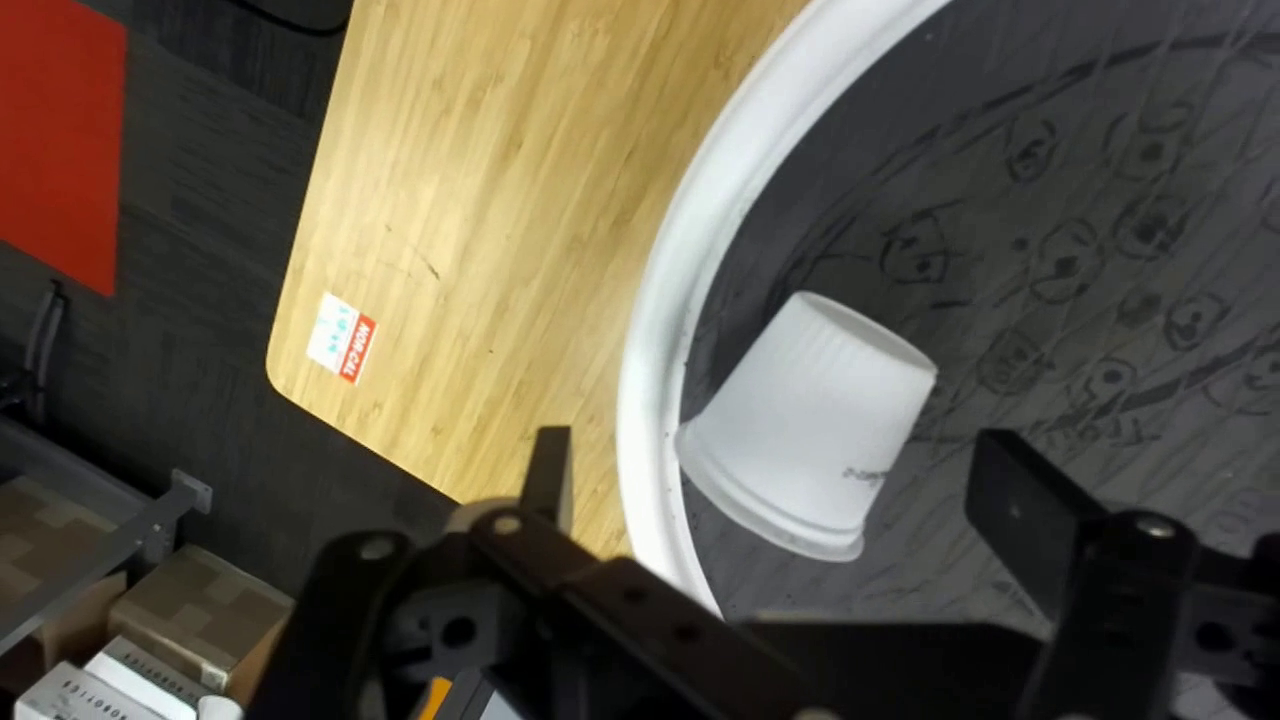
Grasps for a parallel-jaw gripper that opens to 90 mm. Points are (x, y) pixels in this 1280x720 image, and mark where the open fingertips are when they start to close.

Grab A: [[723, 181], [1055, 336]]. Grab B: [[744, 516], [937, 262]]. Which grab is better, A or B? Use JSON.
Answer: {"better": "B", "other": "slips"}

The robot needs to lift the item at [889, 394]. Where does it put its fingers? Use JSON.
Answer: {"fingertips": [[654, 452], [973, 339]]}

